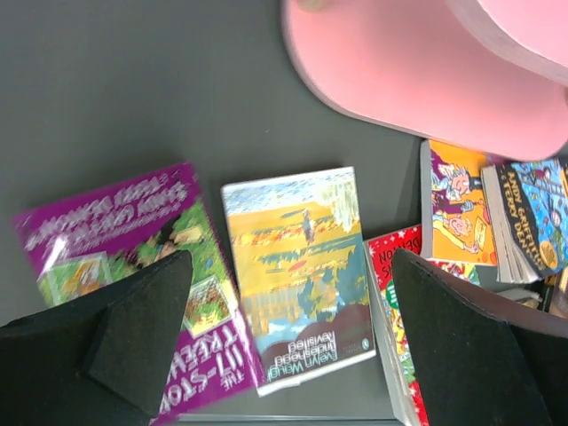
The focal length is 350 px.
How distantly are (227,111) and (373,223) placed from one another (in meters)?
0.190

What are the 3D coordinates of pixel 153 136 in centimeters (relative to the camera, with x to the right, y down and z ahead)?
(-11.5, -6.6, 29.5)

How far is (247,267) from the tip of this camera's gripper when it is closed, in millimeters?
165

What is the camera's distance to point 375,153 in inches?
14.55

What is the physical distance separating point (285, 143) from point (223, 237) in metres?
0.107

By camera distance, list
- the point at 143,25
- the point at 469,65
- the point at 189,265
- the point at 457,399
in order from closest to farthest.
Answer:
the point at 457,399 → the point at 189,265 → the point at 143,25 → the point at 469,65

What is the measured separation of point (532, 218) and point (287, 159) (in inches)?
11.38

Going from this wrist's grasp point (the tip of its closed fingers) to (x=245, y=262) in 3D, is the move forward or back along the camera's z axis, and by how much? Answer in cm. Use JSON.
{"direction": "forward", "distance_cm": 15.7}

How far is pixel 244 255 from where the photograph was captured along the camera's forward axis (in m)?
0.305

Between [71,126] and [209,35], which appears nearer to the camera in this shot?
[71,126]

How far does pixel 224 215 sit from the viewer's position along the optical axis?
320mm

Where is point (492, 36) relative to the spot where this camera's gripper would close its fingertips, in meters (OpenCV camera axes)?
(0.103, -0.109, 0.026)

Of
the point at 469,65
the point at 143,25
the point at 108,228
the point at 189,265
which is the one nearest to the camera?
the point at 189,265

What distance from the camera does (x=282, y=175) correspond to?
13.26 inches

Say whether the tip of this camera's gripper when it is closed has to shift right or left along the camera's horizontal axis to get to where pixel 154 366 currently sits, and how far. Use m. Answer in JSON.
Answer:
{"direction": "left", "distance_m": 0.044}

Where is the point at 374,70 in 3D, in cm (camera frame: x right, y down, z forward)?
(8.2, -13.7, 33.0)

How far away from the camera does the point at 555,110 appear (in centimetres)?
41.9

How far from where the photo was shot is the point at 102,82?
0.279 meters

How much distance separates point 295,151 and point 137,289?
259 mm

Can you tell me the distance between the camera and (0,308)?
0.267 metres

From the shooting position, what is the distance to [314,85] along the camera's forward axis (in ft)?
1.035

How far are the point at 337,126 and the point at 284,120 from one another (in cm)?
5.7

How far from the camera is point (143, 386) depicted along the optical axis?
0.103 meters

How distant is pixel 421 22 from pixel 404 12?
0.85 inches

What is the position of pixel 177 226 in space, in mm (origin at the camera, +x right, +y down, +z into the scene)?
(-88, 11, 276)

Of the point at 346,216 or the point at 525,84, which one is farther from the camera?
the point at 525,84

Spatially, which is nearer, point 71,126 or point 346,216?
point 71,126
